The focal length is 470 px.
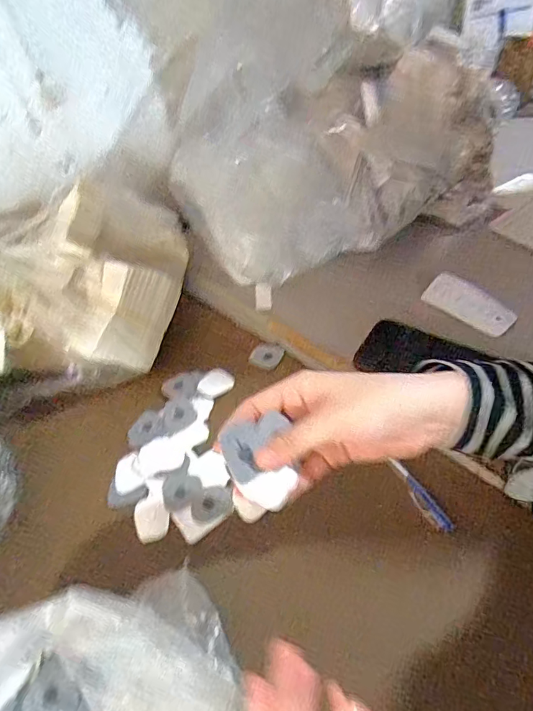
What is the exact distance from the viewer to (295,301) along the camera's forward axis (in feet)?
1.857

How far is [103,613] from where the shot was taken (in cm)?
30.7

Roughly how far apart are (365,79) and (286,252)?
0.268m

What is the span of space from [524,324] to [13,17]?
2.121 ft

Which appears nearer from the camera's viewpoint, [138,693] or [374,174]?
[138,693]

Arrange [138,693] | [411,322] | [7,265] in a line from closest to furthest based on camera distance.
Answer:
[138,693]
[7,265]
[411,322]

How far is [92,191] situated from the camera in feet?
1.670

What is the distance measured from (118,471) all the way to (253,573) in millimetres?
169

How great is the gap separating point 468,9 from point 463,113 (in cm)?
47.2

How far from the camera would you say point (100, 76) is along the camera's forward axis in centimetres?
58.6

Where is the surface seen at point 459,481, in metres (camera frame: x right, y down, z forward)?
(0.168, 0.110, 0.406)

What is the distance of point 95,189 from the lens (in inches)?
20.25

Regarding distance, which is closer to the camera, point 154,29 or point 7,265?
point 7,265

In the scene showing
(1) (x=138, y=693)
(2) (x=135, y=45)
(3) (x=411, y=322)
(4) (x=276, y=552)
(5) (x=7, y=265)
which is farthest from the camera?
(2) (x=135, y=45)

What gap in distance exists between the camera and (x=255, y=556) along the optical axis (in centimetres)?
39.7

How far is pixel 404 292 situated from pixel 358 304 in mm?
60

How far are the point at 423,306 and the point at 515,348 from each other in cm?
10.8

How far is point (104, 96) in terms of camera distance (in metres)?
0.596

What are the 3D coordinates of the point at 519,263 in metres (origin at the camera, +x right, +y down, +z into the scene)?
(0.324, -0.117, 0.596)

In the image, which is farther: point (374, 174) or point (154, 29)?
point (154, 29)

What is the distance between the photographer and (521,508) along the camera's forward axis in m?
0.398

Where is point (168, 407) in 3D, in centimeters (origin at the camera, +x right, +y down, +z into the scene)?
(-10.8, 5.7, 51.1)

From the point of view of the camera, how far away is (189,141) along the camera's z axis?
53.7 cm
